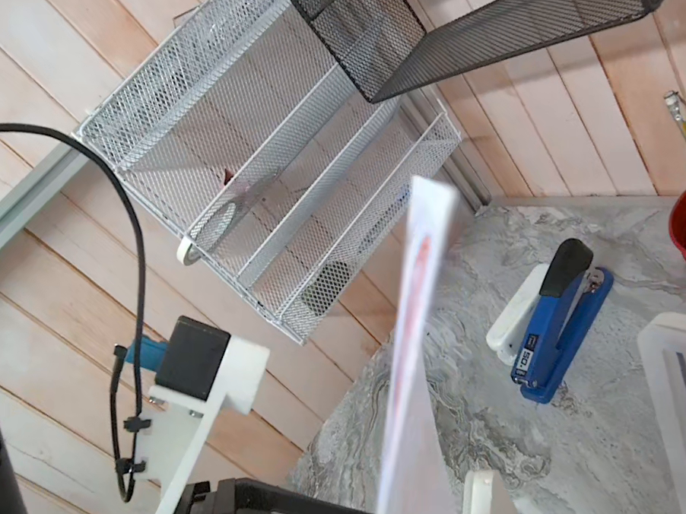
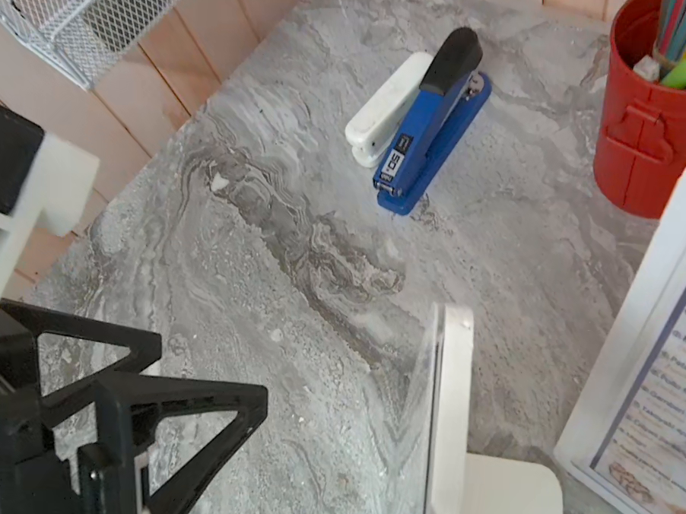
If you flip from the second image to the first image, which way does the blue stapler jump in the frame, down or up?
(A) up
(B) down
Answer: (B) down
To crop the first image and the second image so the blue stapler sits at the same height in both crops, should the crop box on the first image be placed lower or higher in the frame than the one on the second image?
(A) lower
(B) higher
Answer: (A) lower
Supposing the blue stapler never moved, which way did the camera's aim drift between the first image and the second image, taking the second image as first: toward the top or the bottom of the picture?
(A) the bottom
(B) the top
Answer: (B) the top
